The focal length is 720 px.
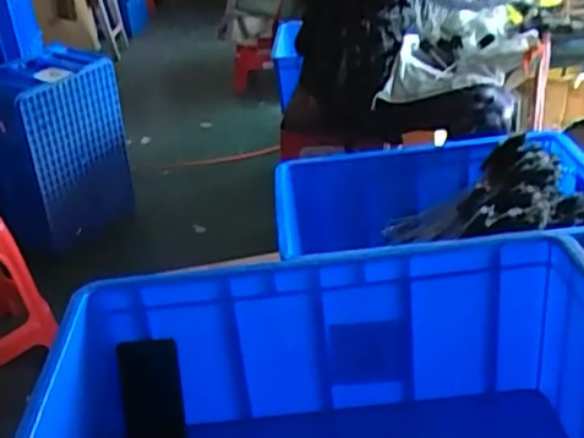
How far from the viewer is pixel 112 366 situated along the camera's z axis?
3.122 ft

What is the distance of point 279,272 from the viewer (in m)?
0.914

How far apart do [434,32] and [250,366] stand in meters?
1.426

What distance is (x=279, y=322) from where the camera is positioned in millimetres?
943

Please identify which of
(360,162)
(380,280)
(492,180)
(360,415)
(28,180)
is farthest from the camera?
(28,180)

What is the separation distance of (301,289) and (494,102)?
0.996 meters

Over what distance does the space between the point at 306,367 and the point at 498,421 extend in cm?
27.0

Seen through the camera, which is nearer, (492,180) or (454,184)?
(492,180)

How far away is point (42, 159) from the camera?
250.3 centimetres

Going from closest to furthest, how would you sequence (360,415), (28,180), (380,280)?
(380,280) → (360,415) → (28,180)

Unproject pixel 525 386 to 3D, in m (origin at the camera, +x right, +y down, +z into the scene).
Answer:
(0.316, 0.226, 0.980)

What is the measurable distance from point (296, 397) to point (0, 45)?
79.92 inches

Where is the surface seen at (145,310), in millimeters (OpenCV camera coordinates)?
(-189, 117, 919)

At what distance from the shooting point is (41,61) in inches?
100.72

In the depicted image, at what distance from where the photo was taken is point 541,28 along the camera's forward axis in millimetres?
1768

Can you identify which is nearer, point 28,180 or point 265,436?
point 265,436

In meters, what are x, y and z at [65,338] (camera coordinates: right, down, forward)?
(-0.296, 0.156, 0.929)

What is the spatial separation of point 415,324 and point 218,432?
0.316m

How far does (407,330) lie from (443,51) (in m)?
1.244

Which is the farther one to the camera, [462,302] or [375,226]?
[375,226]

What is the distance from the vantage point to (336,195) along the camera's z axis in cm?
170.9

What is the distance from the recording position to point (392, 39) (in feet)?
6.202

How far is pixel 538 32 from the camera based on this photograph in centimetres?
177.8
